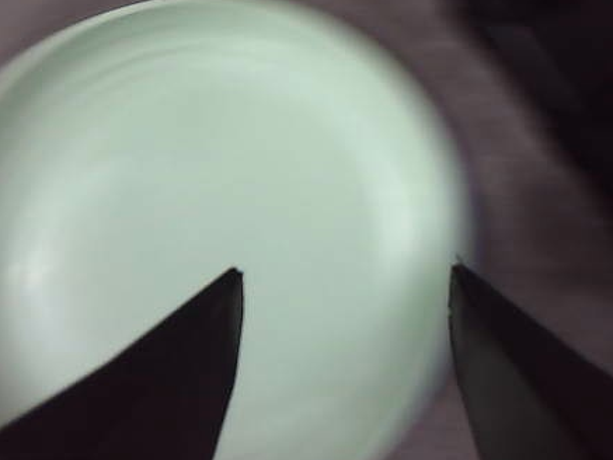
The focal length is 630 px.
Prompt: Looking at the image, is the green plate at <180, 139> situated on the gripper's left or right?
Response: left

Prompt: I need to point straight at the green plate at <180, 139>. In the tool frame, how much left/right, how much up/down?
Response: 7.1 centimeters left / 2.7 centimeters down

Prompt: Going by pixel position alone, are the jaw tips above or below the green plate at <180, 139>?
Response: below

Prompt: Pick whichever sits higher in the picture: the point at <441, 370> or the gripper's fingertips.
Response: the gripper's fingertips

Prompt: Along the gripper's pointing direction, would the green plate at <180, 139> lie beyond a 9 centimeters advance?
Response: yes

